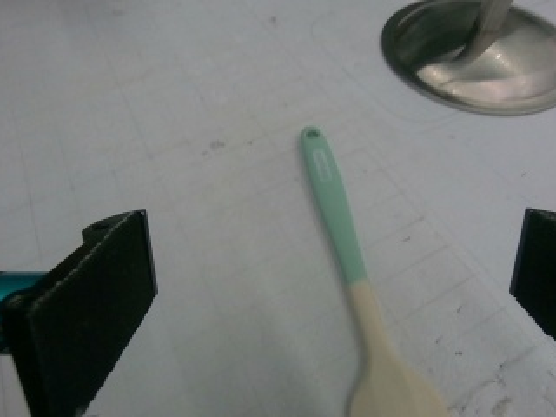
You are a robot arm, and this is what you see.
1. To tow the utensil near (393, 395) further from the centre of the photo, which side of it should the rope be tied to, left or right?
right
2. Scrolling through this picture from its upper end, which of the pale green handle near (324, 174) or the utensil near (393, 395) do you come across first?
the pale green handle
